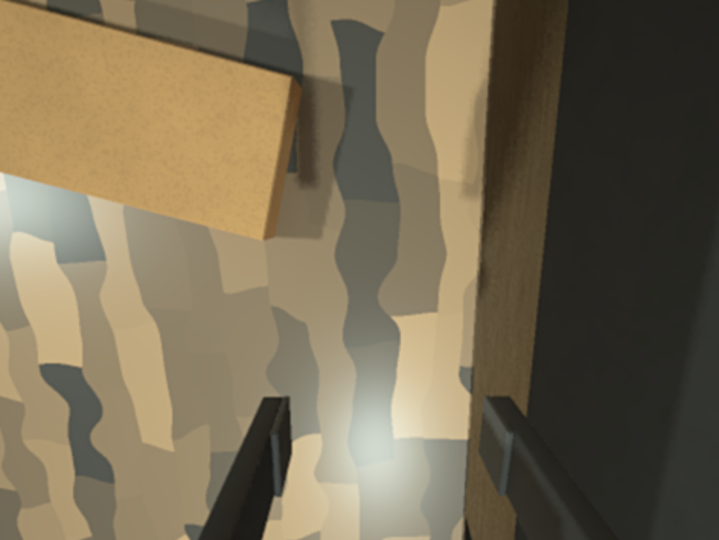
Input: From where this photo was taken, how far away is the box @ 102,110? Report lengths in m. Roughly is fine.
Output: About 0.19 m.
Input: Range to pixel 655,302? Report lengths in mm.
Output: About 514 mm.
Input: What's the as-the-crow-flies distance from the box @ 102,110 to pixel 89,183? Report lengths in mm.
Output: About 36 mm.
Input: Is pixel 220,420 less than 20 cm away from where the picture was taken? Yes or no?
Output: No.
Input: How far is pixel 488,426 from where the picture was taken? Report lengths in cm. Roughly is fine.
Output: About 12 cm.
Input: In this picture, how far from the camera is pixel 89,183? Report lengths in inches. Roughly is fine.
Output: About 8 in.
